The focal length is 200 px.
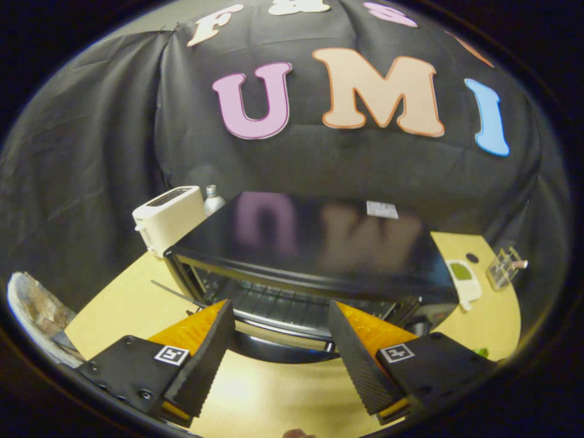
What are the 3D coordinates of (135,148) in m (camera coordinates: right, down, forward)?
(-0.611, -0.333, 0.560)

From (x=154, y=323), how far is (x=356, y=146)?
0.705 m

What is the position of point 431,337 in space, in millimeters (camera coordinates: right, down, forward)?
(70, 66, 62)

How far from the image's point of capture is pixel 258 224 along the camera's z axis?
24.7cm

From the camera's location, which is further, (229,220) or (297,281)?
(229,220)

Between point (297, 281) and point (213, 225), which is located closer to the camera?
point (297, 281)

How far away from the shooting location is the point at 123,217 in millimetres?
594

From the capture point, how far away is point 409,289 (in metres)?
0.143

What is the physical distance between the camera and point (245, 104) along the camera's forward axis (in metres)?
0.534

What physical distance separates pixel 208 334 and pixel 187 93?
0.844 m

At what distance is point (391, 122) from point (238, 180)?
1.873 ft

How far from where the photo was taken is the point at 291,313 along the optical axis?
0.928 feet

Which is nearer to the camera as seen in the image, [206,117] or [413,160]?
[413,160]

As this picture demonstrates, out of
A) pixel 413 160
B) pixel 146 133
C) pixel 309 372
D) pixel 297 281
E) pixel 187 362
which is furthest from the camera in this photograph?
pixel 146 133

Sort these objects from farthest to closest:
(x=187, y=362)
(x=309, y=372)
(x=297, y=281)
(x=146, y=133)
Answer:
(x=146, y=133)
(x=309, y=372)
(x=297, y=281)
(x=187, y=362)

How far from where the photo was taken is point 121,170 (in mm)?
542

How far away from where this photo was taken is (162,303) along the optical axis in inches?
12.50

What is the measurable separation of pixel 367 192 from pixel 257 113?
1.477 feet

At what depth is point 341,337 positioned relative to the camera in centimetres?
10.5

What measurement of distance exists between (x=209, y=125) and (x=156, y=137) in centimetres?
26.8

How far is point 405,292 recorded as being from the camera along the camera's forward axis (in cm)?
14.2

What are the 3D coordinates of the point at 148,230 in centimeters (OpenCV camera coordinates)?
(-34.5, 2.9, 39.2)

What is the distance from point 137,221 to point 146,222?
3.9 centimetres
